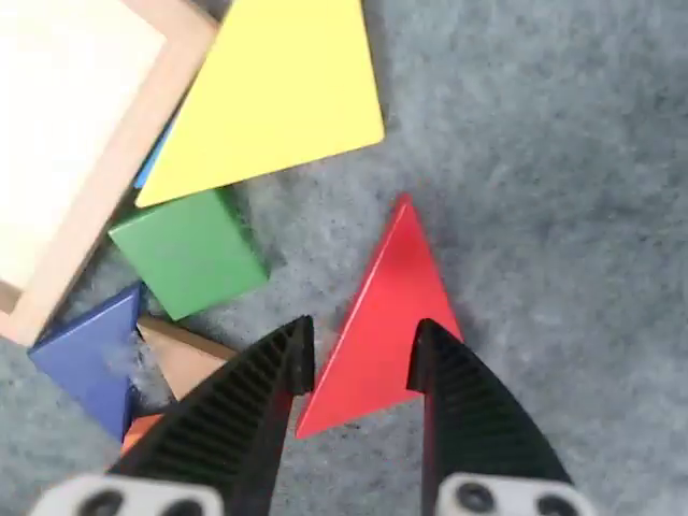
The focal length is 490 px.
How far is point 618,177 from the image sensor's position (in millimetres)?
144

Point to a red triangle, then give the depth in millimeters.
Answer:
(387, 312), 159 millimeters

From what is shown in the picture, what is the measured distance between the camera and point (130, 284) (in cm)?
16.5

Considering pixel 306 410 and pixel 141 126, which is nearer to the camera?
pixel 141 126

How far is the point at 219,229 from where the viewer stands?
0.484ft

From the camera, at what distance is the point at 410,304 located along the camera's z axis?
0.158 m

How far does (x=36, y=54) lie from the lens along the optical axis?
0.132 m

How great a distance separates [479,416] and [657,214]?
99mm

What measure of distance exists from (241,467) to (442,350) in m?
0.054

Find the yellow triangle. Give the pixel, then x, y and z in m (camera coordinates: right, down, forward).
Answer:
(274, 97), at (-0.017, -0.041, 0.129)

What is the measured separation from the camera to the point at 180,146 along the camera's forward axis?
135mm

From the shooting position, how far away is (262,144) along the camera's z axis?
134mm

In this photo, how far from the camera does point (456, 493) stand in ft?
0.241

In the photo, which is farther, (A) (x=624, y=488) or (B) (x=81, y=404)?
(A) (x=624, y=488)

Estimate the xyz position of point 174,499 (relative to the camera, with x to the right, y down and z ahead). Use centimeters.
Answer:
(-2.4, 3.7, 7.2)

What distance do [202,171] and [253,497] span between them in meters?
0.087

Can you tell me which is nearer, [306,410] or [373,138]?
[373,138]

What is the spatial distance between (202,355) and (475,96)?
0.390ft

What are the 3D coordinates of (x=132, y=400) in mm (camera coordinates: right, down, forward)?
(-75, 54, 178)
